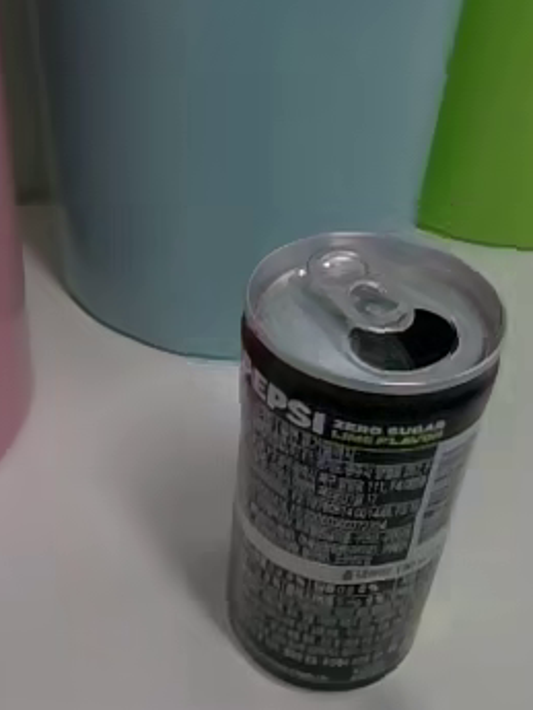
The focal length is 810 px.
| pixel (447, 661) z distance from camera | 0.211 meters. |
| the can @ (363, 455) camera range | 0.152 meters. |
| camera depth of pixel (387, 503) | 0.161 meters. |
| measured depth of pixel (15, 320) | 0.254 meters. |
| distance from pixel (60, 429) to the can @ (363, 455) | 0.152 meters. |
